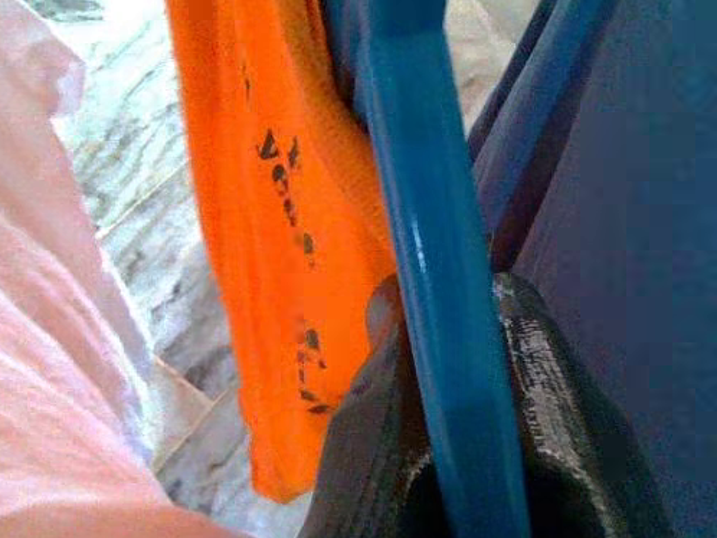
Depth of point [436, 176] from the viewer? A rough figure will do.
6 centimetres
Looking at this photo, what's the depth of point [310, 104]? A rough figure will do.
9 centimetres
Depth of point [157, 133] from the viewer? A rough figure will do.
95 centimetres
am i right that point [85, 141] is further from camera than point [161, 412]
Yes or no?
yes
Estimate depth: point [432, 78]. A rough figure will do.
6 centimetres
